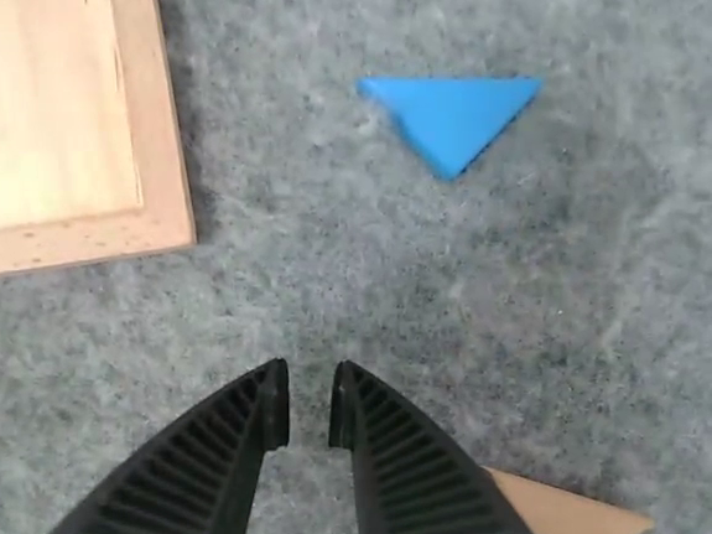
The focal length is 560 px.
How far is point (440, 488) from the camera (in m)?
0.09
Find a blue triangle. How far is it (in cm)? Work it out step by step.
Location: (448, 119)
Endpoints: (449, 179), (450, 78)
Size in pixels = √((450 - 449)² + (179 - 78)²) = 101 px
Actual size ≈ 2.5 cm
Depth = focal length · actual size / size in pixels = 560 · 2.5 / 101 = 13.9 cm
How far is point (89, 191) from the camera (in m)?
0.14
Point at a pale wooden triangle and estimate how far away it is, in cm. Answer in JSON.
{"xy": [583, 528], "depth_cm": 14.9}
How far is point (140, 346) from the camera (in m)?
0.14
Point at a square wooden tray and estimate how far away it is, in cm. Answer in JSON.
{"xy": [52, 160], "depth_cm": 13.6}
